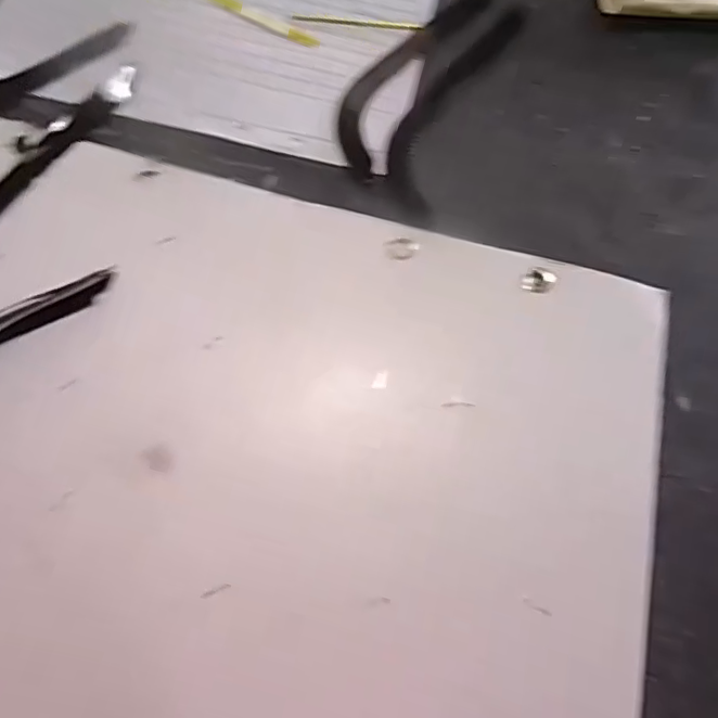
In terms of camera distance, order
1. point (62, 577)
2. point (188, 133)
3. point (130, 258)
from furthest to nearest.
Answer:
point (188, 133), point (130, 258), point (62, 577)

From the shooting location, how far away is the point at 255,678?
331 mm

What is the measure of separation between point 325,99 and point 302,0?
0.092 m

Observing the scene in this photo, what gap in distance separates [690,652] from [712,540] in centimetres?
5.4

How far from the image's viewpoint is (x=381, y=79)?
0.398m

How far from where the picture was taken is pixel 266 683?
33.1cm

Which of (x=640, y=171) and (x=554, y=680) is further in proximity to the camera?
(x=640, y=171)

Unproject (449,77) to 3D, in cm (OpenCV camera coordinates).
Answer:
(6.1, -19.1, 40.3)

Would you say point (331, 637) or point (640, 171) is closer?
point (331, 637)

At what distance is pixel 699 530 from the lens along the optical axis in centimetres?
32.3

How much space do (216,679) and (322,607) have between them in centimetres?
6.3

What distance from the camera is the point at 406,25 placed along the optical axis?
41.9 cm

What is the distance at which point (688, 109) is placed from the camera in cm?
41.6

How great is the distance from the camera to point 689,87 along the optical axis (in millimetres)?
426

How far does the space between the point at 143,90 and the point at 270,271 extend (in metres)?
0.154

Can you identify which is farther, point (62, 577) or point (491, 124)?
point (491, 124)

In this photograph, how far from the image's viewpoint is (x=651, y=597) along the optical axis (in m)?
0.306

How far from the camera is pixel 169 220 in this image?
34.7 centimetres

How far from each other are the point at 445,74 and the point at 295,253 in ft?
0.558

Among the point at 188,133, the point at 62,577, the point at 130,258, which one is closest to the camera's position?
the point at 62,577

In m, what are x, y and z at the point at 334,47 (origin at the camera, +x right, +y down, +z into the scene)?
(-0.017, -0.215, 0.405)

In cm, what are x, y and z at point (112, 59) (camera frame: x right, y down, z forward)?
(-16.3, -19.8, 38.2)

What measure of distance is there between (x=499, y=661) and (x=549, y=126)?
0.313m
